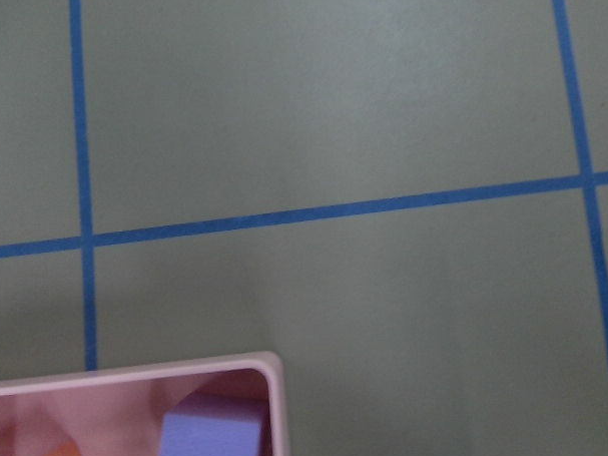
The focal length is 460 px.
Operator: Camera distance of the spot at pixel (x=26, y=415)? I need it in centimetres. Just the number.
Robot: 35.8
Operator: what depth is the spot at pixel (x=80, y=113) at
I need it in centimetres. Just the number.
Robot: 38.6
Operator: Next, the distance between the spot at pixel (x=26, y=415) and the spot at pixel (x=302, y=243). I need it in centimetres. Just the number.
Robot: 25.3
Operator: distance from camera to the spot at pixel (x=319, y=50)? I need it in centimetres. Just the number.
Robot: 38.0
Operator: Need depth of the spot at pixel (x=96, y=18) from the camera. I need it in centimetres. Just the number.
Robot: 39.6
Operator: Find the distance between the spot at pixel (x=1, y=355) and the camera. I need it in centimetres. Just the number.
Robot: 36.8
